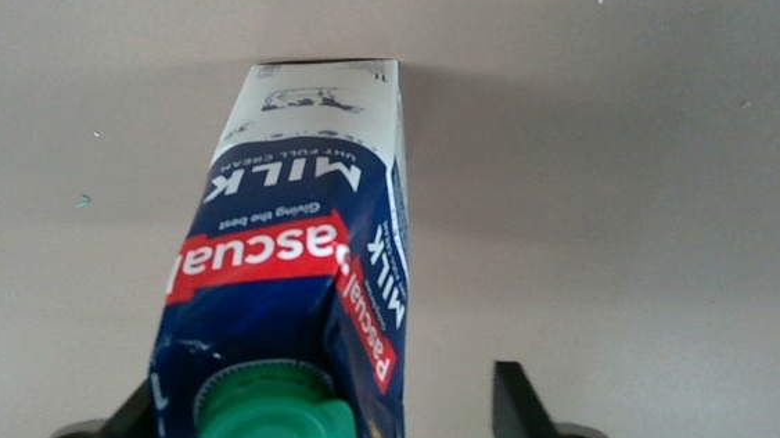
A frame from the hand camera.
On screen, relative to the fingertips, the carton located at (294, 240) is higher.
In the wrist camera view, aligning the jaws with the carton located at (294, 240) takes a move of 9 millimeters to the left and 54 millimeters up.
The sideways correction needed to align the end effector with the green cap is 12 millimeters to the left.
